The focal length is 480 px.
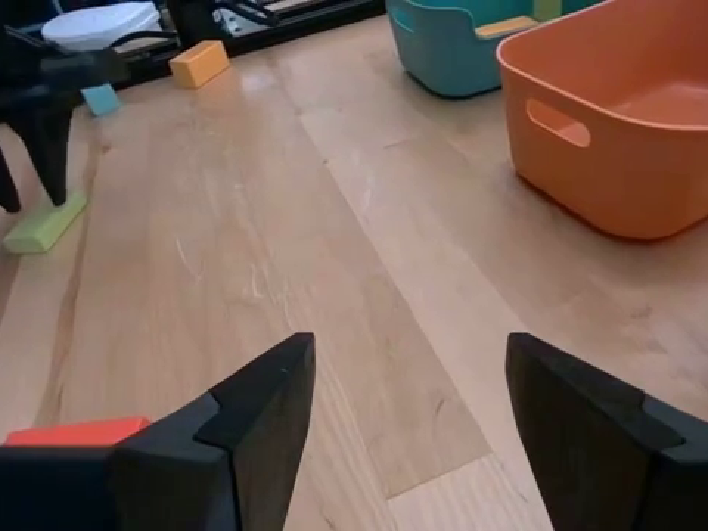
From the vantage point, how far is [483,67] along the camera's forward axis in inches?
15.25

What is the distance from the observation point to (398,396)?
21.9 centimetres

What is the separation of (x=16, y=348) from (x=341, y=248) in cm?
20.0

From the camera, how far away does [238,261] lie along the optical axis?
308 millimetres

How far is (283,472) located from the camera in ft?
0.27

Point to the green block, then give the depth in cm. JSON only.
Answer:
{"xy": [46, 224], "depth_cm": 35.6}

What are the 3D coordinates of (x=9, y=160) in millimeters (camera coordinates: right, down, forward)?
(-343, -105, 482)

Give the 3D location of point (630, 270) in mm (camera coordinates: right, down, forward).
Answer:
(145, 3, 246)

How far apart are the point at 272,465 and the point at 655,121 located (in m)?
0.38

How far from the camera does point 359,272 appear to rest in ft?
0.93

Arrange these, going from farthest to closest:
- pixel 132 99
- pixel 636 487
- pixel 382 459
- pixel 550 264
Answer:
1. pixel 132 99
2. pixel 550 264
3. pixel 382 459
4. pixel 636 487

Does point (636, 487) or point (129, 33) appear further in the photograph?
point (129, 33)

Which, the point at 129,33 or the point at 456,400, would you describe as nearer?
the point at 456,400

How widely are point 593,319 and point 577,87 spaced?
18.9 centimetres

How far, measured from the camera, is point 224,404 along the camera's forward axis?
7.1cm

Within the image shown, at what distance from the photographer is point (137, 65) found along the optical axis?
1.872ft

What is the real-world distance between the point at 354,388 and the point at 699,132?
7.31 inches

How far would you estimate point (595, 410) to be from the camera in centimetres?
6.9
